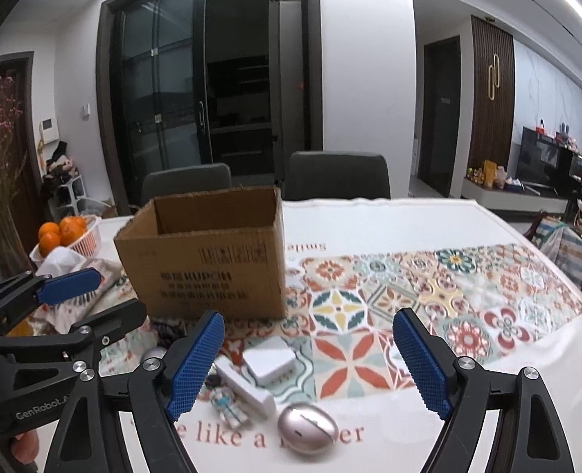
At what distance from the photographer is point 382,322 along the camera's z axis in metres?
0.330

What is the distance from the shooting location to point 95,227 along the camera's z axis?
1.758 feet

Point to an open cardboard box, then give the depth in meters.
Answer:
(209, 261), 0.291 meters

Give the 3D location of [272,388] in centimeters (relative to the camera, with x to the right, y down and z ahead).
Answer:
(-2.4, 17.5, 25.4)

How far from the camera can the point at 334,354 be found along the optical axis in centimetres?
29.1

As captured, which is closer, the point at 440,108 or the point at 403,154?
the point at 403,154

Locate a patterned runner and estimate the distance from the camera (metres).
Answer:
(426, 290), 0.377 metres

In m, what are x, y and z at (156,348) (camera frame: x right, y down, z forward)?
(-0.180, 0.145, 0.275)

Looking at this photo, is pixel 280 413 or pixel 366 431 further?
pixel 280 413

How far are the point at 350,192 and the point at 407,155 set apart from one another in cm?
86.7

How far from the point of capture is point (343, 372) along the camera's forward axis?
0.267 metres

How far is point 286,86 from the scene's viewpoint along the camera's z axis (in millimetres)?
1446

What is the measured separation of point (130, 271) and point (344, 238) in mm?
421

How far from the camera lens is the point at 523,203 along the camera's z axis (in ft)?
6.127

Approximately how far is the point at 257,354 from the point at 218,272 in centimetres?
10.9

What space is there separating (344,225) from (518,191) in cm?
267.7

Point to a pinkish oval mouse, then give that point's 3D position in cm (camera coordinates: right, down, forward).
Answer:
(307, 429), at (1.3, 17.9, 18.4)

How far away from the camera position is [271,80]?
1436 mm

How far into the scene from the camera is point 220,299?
32.4 centimetres

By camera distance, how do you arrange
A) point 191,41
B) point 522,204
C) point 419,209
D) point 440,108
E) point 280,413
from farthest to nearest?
1. point 440,108
2. point 522,204
3. point 191,41
4. point 419,209
5. point 280,413
